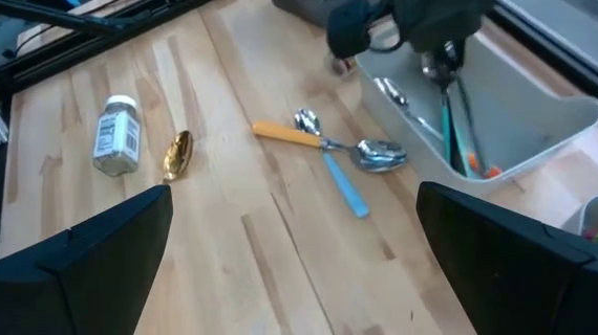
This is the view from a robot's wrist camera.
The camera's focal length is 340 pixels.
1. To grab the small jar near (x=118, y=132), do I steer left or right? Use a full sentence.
In this image, the small jar near (x=118, y=132) sits on the gripper's left.
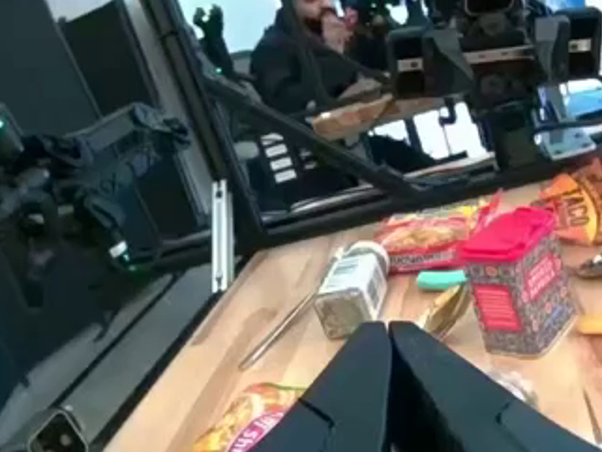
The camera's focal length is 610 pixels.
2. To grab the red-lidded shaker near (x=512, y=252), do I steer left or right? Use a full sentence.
In this image, the red-lidded shaker near (x=512, y=252) sits on the gripper's right.
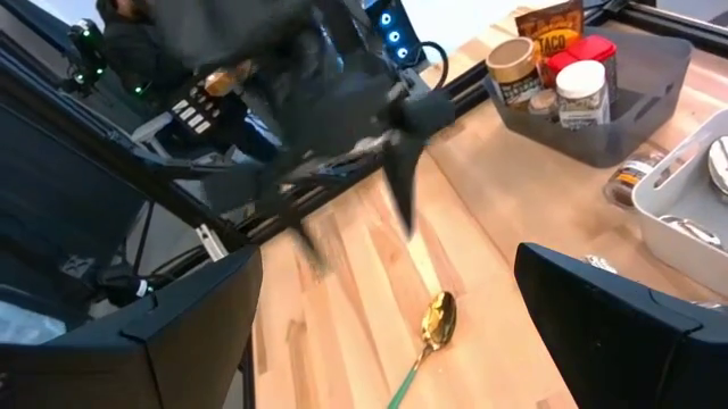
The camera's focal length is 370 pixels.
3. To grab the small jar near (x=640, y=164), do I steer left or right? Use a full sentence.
In this image, the small jar near (x=640, y=164) sits on the gripper's right.
